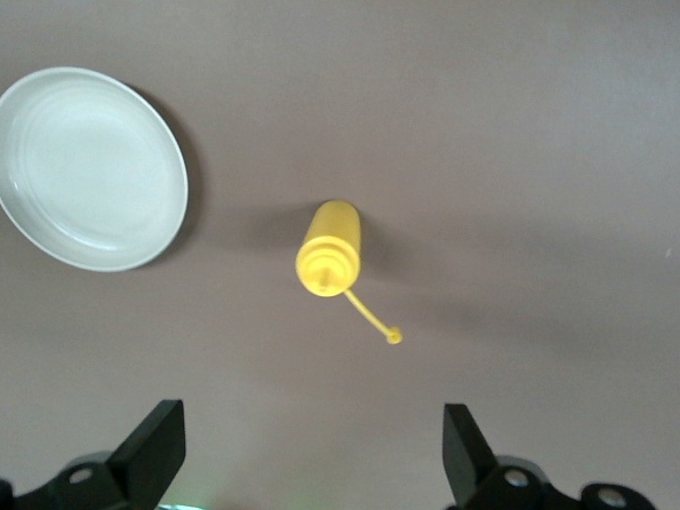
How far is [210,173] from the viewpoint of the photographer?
0.45 m

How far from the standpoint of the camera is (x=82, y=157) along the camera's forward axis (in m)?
0.45

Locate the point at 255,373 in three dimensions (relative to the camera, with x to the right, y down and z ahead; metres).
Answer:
(-0.101, 0.142, 0.532)

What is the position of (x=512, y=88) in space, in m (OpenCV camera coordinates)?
(0.161, -0.156, 0.408)

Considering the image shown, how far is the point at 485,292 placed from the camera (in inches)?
18.84

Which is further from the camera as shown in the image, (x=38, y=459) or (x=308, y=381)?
(x=38, y=459)

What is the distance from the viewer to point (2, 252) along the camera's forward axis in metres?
0.50

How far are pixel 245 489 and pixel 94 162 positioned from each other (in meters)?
0.46

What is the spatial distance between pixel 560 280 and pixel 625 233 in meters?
0.08

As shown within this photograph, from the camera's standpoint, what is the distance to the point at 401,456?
56.4 centimetres

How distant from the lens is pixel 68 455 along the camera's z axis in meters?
0.59

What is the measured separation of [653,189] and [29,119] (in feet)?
2.03

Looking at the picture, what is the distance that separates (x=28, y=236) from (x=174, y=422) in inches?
16.53

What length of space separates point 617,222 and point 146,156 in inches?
19.01

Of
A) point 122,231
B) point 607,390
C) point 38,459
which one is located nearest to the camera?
point 122,231

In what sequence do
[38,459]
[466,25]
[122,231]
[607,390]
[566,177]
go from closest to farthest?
[466,25]
[566,177]
[122,231]
[607,390]
[38,459]

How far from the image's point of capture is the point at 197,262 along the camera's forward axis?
48.7 centimetres

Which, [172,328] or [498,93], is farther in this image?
[172,328]

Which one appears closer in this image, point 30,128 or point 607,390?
point 30,128

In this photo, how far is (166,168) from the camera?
44.6 centimetres

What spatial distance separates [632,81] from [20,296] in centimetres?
68.5

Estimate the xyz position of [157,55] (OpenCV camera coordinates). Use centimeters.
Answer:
(-17.3, -18.8, 41.6)

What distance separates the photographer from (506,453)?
21.75 inches
